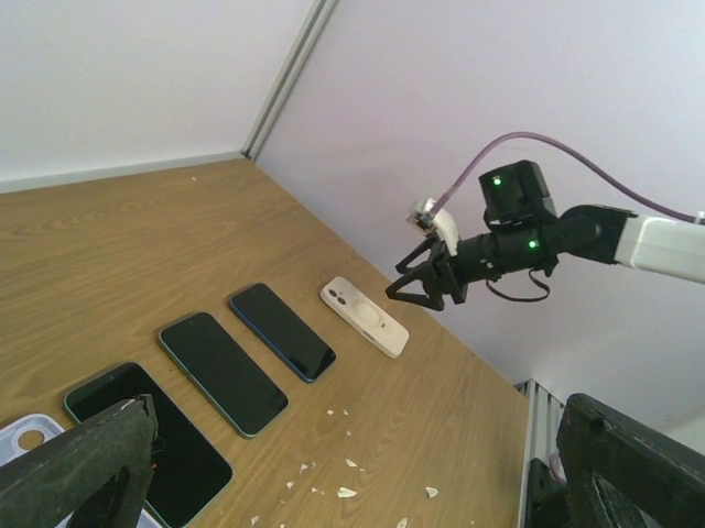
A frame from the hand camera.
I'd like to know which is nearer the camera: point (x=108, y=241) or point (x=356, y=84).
point (x=108, y=241)
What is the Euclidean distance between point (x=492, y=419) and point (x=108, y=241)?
59.4 cm
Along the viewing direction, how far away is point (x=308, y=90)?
82.4 cm
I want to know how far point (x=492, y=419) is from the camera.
66.8 cm
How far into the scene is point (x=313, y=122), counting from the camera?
84.1 cm
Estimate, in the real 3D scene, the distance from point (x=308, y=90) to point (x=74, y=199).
47.3 cm
